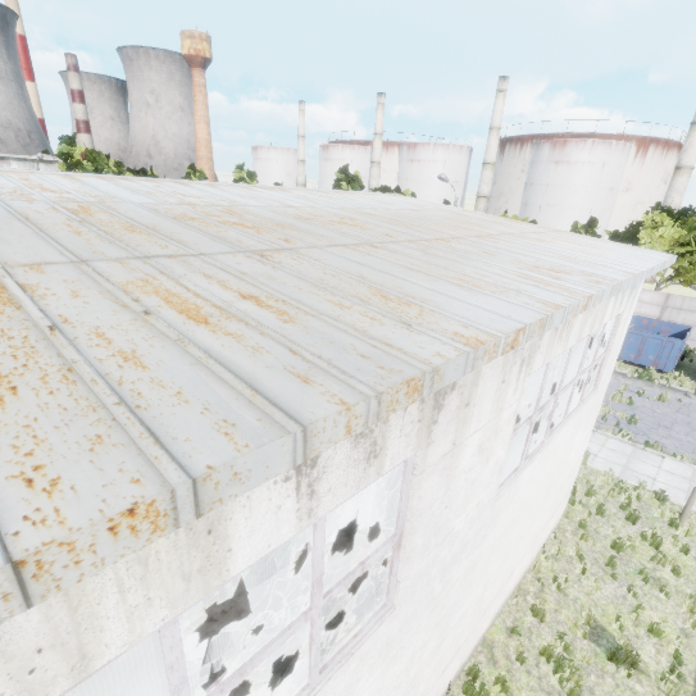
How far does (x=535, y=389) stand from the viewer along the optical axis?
12094mm

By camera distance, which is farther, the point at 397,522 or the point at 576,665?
the point at 576,665

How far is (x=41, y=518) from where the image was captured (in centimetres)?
119

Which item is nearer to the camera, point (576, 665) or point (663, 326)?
point (576, 665)

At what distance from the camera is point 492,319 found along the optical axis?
344cm

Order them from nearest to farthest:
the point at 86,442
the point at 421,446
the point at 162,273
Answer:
the point at 86,442 < the point at 162,273 < the point at 421,446

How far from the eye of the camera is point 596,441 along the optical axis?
16963 mm

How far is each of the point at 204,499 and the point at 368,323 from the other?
1796 millimetres

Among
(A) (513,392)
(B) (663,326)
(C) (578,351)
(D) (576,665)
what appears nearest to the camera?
(A) (513,392)

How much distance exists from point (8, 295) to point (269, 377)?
5.94 ft

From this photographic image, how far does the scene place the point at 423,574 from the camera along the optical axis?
4.64m

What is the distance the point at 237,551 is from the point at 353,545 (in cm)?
980

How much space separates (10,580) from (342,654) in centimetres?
371

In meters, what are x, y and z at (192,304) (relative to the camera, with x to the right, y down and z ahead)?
(-1.06, -0.29, 2.85)

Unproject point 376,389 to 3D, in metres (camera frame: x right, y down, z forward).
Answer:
(0.15, 0.22, 2.13)

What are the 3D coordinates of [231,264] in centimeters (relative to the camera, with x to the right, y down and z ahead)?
(-107, -76, 386)

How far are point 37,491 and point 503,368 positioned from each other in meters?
4.22

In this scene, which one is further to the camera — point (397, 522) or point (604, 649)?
point (604, 649)

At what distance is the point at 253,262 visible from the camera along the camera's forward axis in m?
4.04

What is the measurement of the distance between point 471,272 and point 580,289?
135 centimetres

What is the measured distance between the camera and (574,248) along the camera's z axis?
840 cm

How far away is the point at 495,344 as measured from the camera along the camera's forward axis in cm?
305

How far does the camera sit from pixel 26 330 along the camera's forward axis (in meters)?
2.21
